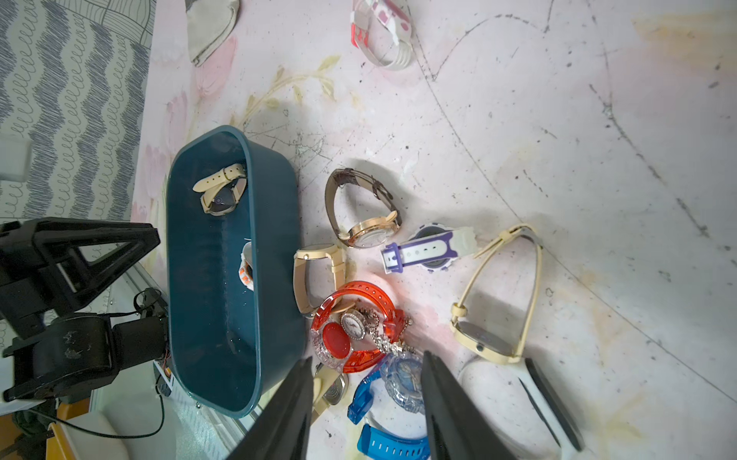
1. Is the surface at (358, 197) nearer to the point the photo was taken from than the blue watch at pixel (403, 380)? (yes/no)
no
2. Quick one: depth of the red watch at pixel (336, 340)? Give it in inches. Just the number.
8.1
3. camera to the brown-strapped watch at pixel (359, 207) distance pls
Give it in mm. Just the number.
235
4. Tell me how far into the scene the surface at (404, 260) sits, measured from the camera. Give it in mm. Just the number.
168
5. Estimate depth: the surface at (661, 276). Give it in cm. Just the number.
13.3
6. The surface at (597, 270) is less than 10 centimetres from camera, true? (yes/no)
no
